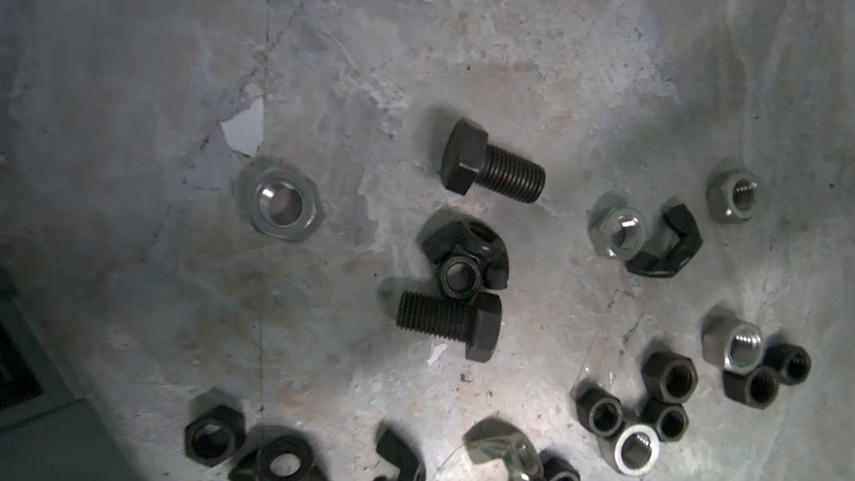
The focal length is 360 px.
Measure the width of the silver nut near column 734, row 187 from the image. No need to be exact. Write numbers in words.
Twenty-three millimetres
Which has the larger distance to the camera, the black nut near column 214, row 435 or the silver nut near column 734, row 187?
The silver nut
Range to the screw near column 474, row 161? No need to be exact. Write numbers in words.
One hundred thirty millimetres
